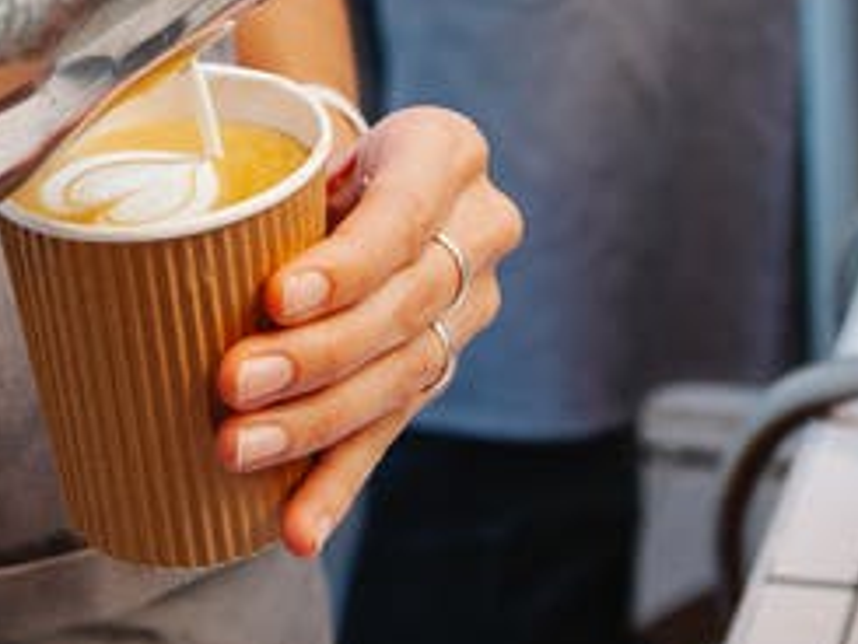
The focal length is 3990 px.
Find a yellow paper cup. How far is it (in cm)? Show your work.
Pixel: (162, 334)
Opposite edges: (127, 558), (208, 68)
Span in the image = √((208 − 127)² + (558 − 68)²) = 497 px
Physical span ≈ 12.2 cm
Distance from the camera = focal length × physical span ÷ span in the image = 3990 × 12.2 ÷ 497 = 97.9 cm
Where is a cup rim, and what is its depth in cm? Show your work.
Pixel: (211, 215)
Opposite edges: (19, 229), (330, 120)
Span in the image = √((330 − 19)² + (229 − 120)²) = 330 px
Physical span ≈ 8.0 cm
Distance from the camera = focal length × physical span ÷ span in the image = 3990 × 8.0 ÷ 330 = 96.7 cm
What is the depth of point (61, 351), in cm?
98.0
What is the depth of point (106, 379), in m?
0.977
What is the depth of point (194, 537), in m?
0.996
